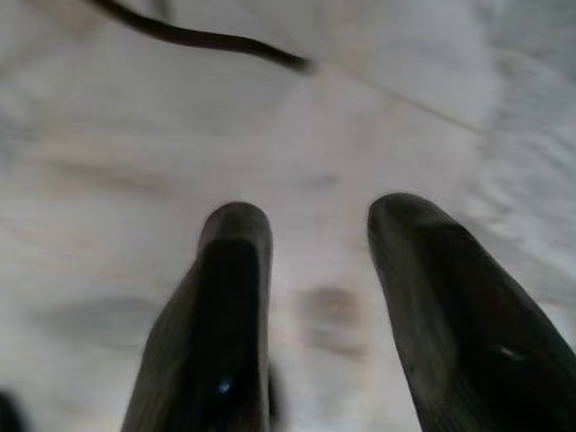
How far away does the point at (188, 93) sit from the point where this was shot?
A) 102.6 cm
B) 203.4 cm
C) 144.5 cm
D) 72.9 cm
D)
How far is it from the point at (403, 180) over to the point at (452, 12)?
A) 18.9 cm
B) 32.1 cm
B)
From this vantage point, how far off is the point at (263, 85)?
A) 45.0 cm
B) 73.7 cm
B)
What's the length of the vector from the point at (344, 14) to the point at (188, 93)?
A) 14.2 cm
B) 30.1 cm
B)
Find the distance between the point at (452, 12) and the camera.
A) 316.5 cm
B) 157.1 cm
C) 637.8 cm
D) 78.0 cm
D)
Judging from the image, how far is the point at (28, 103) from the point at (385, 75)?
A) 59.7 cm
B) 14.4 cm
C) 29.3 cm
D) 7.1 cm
A)
